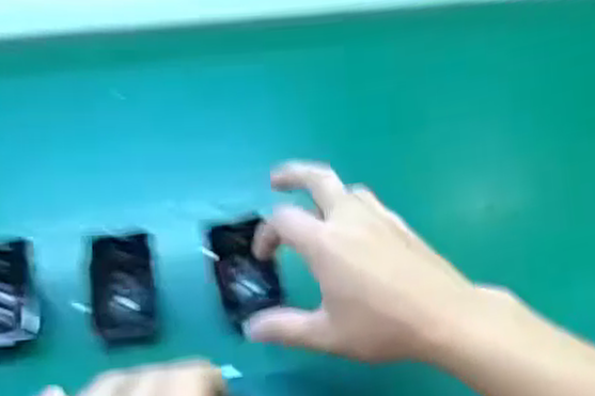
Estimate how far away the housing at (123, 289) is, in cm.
51.9
